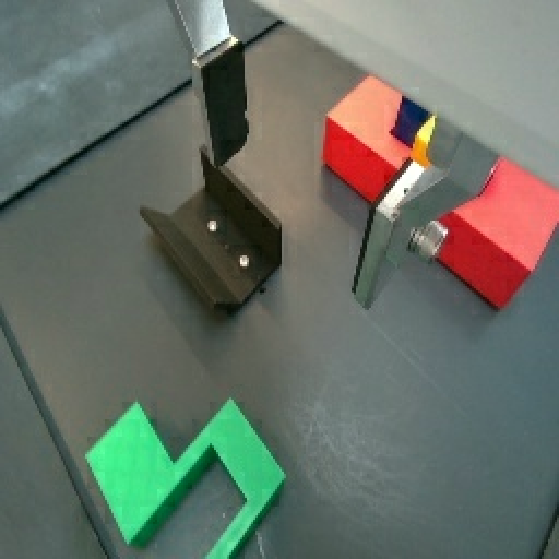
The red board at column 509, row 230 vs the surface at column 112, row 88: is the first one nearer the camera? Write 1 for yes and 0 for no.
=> 1
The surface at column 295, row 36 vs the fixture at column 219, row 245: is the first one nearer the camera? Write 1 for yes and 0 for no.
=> 0
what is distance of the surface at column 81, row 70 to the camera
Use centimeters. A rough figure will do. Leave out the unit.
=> 42
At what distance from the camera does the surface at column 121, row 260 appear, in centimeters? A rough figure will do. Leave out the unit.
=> 36
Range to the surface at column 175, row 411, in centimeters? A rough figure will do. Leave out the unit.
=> 29
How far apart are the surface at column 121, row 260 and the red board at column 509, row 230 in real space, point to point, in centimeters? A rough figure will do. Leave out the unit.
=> 38
